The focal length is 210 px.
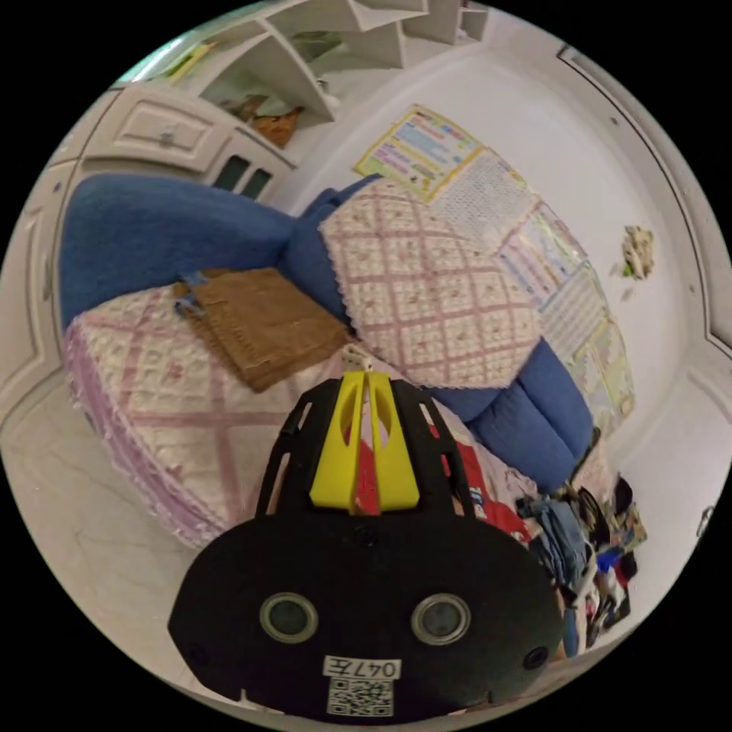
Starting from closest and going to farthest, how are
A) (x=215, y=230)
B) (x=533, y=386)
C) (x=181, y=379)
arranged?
(x=181, y=379) < (x=215, y=230) < (x=533, y=386)

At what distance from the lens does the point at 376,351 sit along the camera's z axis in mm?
923

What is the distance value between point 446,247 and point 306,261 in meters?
0.621

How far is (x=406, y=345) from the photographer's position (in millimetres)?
904

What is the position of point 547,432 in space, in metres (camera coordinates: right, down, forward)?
(1.140, 0.376, 1.072)

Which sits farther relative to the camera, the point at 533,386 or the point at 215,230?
the point at 533,386

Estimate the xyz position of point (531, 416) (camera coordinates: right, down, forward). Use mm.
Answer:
(948, 250, 1040)

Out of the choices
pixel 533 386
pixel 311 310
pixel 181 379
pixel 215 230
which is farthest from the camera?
pixel 533 386

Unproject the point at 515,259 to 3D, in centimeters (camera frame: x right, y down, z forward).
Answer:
(99.2, -78.6, 115.5)

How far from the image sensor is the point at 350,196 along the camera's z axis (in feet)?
2.569

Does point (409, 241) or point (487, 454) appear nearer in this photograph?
point (409, 241)

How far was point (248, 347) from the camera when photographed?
47.3 centimetres

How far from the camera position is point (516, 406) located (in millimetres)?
1026

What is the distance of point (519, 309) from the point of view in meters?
0.900

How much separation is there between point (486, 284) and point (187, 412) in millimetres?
1142

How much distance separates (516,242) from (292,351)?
5.131ft

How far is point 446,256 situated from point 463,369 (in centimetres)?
51.8

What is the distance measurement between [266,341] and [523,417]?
4.256ft

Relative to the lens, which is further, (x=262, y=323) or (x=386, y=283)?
(x=386, y=283)

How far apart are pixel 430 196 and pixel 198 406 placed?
5.215 feet

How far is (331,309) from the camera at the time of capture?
869 millimetres

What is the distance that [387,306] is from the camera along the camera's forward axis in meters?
0.862

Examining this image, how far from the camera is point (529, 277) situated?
1181 millimetres
